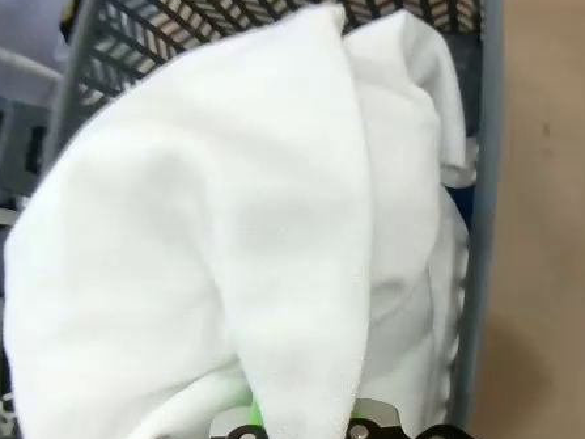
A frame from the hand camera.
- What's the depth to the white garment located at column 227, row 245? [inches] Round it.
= 5
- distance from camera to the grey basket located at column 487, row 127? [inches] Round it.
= 6
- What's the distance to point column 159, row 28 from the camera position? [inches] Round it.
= 12
